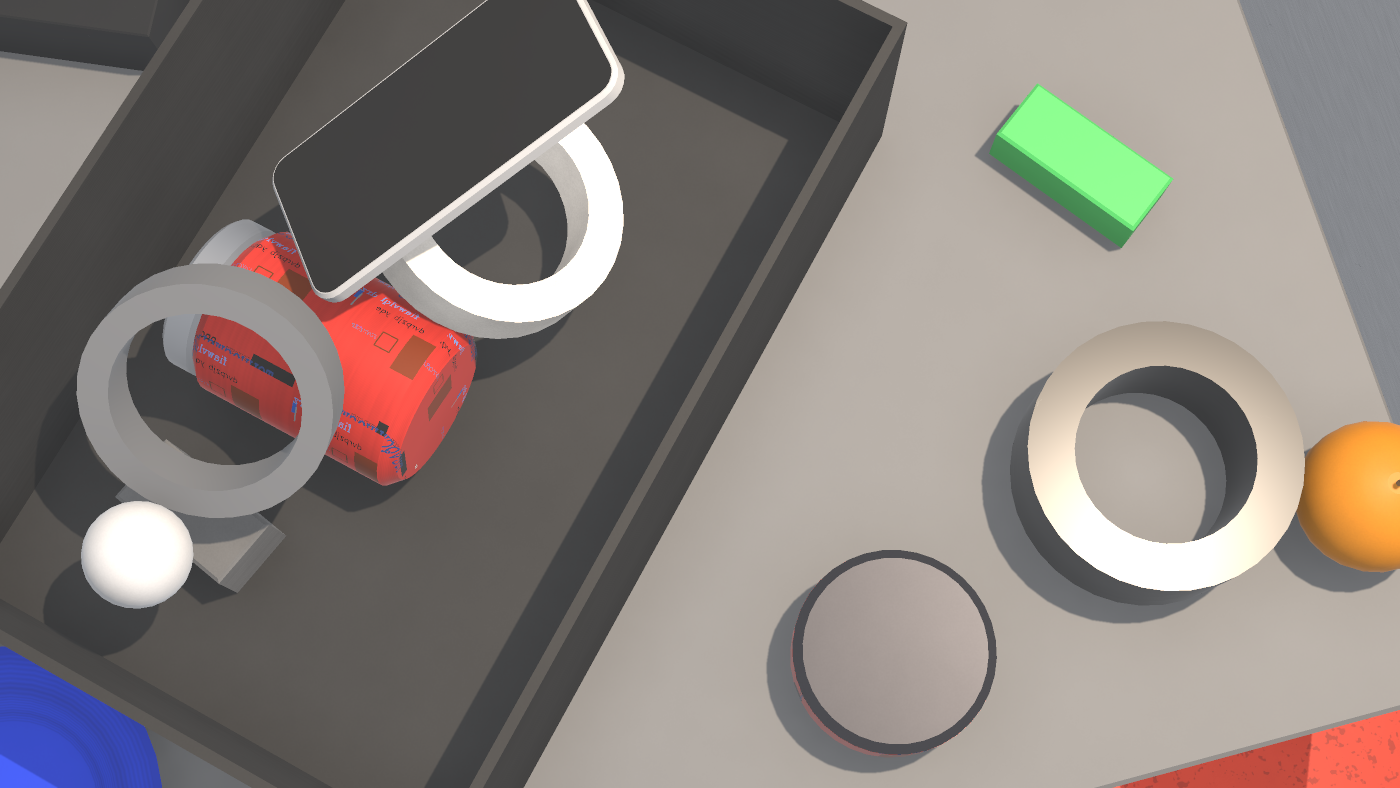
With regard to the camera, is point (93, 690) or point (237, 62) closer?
point (93, 690)

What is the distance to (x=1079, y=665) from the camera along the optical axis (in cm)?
77.1

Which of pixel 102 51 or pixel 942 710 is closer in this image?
pixel 942 710

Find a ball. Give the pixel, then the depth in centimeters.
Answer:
(137, 554), 69.4 centimeters

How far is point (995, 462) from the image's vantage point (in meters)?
0.793

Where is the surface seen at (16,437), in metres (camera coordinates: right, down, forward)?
(-0.289, 0.018, 0.754)

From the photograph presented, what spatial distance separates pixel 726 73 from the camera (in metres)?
0.836

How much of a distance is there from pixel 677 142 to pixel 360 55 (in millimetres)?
156

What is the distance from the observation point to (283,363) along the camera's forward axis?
0.730 metres

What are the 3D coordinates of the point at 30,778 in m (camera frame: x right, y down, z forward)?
(-0.286, 0.164, 0.762)

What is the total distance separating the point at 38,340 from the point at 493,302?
187mm

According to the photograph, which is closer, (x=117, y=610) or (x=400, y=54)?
(x=117, y=610)

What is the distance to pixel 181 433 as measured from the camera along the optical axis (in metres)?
0.798

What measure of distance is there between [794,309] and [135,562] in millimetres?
306

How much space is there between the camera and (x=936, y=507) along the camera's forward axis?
78.9 centimetres

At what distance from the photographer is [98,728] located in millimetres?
760

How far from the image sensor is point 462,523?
787 millimetres

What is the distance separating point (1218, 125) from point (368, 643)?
454 millimetres
